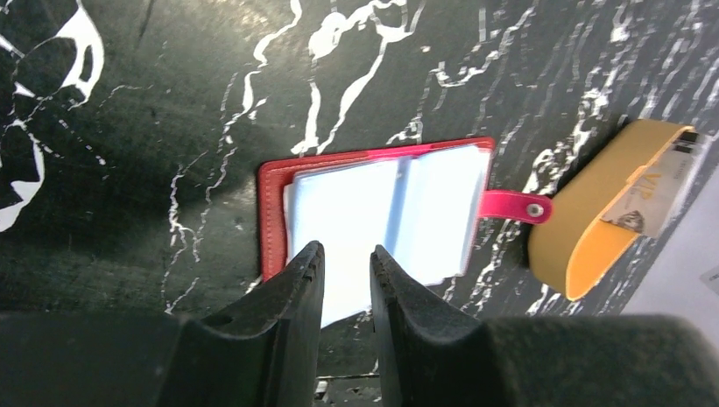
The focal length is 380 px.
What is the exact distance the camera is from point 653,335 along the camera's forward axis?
33mm

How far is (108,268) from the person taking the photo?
14.5 centimetres

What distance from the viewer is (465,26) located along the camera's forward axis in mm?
200

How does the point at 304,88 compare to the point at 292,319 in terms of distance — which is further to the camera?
the point at 304,88

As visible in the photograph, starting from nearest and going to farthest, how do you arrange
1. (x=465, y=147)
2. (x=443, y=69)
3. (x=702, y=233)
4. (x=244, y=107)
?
(x=244, y=107) < (x=443, y=69) < (x=465, y=147) < (x=702, y=233)

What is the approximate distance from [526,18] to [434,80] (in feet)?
0.250

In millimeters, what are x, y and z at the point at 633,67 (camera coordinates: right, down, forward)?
(235, -117, 326)

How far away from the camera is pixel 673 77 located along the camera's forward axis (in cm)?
38.2

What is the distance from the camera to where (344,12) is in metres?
0.159

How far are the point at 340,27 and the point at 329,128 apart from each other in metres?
0.044

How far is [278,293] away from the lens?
0.300 ft

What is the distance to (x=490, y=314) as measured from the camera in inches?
14.32

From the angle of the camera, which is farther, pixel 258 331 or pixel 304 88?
pixel 304 88

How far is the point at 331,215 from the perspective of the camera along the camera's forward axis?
18.8 cm

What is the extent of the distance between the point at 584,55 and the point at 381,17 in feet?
0.615

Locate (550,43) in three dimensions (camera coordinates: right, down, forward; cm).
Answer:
(12.4, -10.4, 24.7)

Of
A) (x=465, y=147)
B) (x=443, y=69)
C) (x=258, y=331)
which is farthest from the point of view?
(x=465, y=147)

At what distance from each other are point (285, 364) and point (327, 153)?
125 millimetres

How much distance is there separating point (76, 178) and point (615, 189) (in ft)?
1.165

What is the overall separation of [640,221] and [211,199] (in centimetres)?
40.3

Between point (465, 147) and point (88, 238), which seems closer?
point (88, 238)

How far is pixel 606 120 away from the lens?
0.337 meters

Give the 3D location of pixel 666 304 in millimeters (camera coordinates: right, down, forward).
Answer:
(532, 174, 658)
